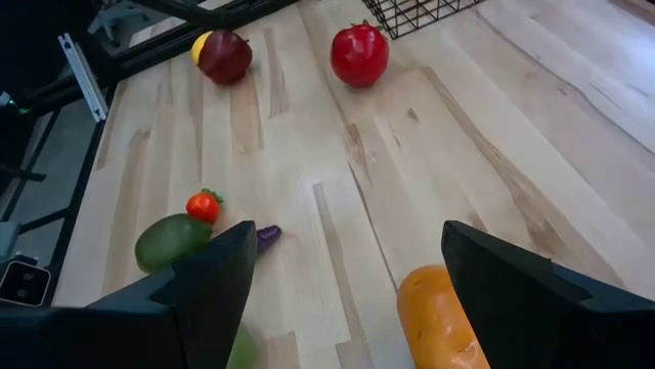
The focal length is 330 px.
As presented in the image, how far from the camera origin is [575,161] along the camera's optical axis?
0.278 m

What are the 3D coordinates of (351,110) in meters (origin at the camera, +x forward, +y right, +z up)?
(0.396, 0.029, 0.085)

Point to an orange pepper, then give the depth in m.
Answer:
(440, 318), 0.194 m

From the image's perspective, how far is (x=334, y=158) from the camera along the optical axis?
0.361m

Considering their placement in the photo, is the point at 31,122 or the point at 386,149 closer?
the point at 386,149

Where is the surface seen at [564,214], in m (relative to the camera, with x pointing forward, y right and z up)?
(0.257, 0.185, -0.025)

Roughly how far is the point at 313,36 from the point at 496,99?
0.298 metres

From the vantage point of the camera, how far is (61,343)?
0.037m

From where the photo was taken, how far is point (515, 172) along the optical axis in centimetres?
28.9

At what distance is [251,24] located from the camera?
602 mm

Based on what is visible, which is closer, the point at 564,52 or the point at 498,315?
the point at 498,315

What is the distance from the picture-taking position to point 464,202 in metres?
0.288

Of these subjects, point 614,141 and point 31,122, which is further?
point 31,122

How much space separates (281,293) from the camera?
0.291 metres

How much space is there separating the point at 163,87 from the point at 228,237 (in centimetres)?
56.9

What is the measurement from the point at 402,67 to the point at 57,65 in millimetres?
742

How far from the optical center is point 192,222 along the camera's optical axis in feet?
1.057

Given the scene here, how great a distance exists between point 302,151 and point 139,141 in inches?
10.89
